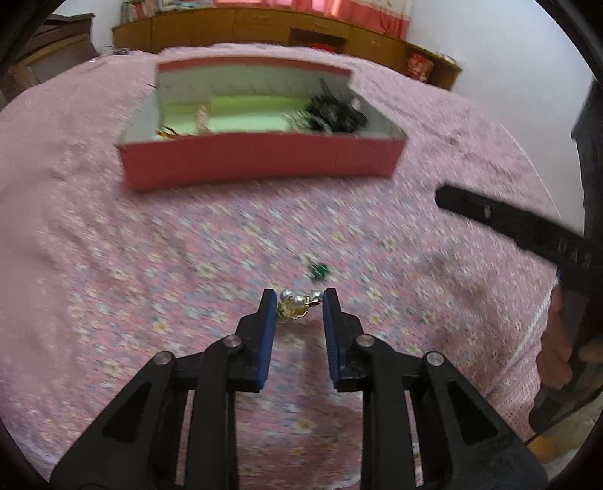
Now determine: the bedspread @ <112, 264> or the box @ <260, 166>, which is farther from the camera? box
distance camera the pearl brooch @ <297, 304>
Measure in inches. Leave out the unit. 4.7
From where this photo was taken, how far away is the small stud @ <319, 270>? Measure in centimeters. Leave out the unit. 15.0
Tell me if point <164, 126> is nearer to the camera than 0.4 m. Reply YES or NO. YES.
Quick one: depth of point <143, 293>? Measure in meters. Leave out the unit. 0.124
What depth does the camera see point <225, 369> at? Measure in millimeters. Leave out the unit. 63
